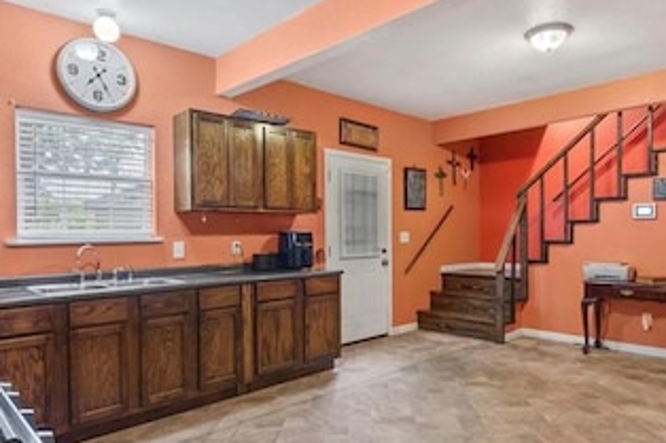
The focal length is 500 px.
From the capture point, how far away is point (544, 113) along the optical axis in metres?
5.28

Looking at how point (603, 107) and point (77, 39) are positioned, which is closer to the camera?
point (77, 39)

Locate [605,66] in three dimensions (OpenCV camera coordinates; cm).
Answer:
(245, -136, 434)

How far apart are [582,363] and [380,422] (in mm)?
2396

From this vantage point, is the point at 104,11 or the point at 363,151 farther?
the point at 363,151

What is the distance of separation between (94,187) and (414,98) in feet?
10.8

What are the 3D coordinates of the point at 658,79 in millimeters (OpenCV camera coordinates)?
(2982, -1280, 4398)

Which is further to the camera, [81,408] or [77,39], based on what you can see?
[77,39]

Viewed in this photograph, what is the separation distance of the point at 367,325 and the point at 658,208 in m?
3.20

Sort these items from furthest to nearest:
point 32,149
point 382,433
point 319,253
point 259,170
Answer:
point 319,253, point 259,170, point 32,149, point 382,433

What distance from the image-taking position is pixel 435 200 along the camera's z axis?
647 cm

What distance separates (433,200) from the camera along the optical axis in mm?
6434

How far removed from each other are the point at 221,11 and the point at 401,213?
3.24m

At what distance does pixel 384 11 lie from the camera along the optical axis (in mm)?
2890

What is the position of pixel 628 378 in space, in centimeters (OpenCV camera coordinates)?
(249, 132, 396)

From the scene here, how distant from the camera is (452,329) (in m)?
5.78

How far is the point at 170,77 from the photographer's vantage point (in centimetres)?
414

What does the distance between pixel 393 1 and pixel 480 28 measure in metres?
1.07

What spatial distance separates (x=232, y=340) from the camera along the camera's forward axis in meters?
3.75

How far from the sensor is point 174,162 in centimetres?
413

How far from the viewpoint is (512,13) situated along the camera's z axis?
11.0 feet

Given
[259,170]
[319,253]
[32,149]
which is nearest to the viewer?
[32,149]

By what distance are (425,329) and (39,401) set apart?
4.17m
